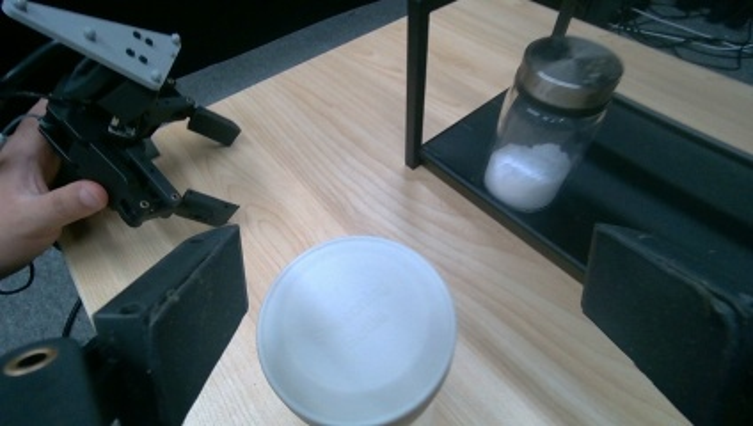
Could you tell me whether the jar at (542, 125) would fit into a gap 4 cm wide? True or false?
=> False
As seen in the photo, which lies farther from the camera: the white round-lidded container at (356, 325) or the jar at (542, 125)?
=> The jar.
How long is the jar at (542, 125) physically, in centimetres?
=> Around 11.0 cm long.
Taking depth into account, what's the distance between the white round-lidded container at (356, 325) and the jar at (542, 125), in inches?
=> The distance is about 6.8 in.
